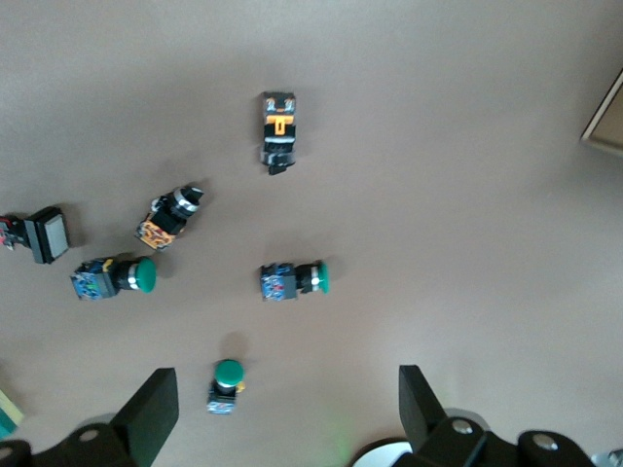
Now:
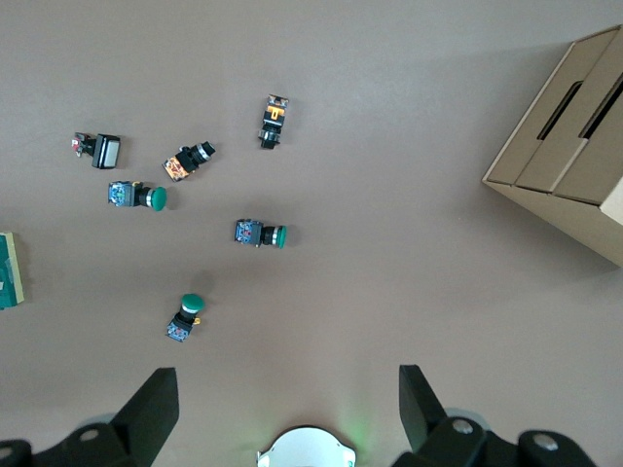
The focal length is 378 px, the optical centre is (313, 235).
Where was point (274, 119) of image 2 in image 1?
[280, 134]
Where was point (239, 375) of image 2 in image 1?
[302, 417]
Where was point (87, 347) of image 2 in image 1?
hidden
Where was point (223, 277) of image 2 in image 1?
[258, 334]
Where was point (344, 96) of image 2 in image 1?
[374, 64]
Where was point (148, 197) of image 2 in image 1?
[131, 278]
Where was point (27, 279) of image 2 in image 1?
[16, 396]
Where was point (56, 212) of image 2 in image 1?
[16, 319]
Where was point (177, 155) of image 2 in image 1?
[152, 218]
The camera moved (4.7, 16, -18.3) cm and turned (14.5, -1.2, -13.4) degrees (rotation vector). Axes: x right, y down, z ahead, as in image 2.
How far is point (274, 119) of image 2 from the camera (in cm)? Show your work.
Match in image 1: (280, 134)
Lens distortion: small
With the camera's turn undone = (280, 134) rotated by (-14.5, 1.2, 13.4) degrees = (301, 227)
Parallax in y = 227 - 119 = 108 px
Pixels from centre = 227 - 235 = -8 px
Depth = (focal length * move down - pixels from centre * move ahead) / parallax = (378 * 16 - (-8) * (-18.3)) / 108 = (6048 - 146.4) / 108 = 5901.6 / 108 = 54.6 cm
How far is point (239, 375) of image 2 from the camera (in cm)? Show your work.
Match in image 1: (302, 417)
Lens distortion: small
With the camera's turn undone = (302, 417) rotated by (-14.5, 1.2, 13.4) degrees = (247, 545)
Parallax in y = 545 - 375 = 170 px
Pixels from centre = 545 - 235 = 310 px
Depth = (focal length * move down - pixels from centre * move ahead) / parallax = (378 * 16 - 310 * (-18.3)) / 170 = (6048 - (-5673)) / 170 = 11721 / 170 = 68.9 cm
